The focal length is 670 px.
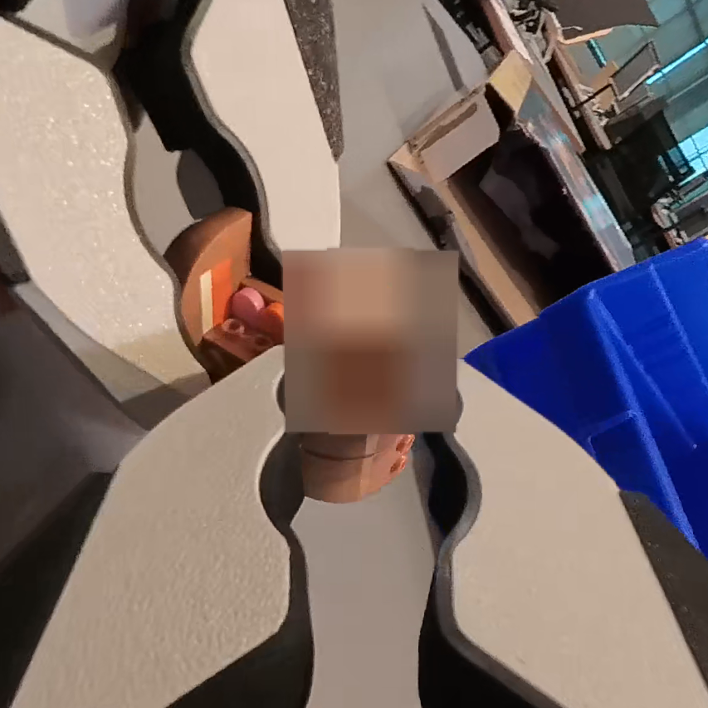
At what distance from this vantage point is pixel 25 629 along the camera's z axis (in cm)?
7.1

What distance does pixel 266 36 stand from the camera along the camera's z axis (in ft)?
0.475

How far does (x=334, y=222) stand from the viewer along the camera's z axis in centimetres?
15.9

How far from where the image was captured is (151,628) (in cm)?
7.1

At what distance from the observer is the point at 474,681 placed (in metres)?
0.067

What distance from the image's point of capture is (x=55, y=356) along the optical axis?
0.190 m

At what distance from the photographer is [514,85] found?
597 millimetres
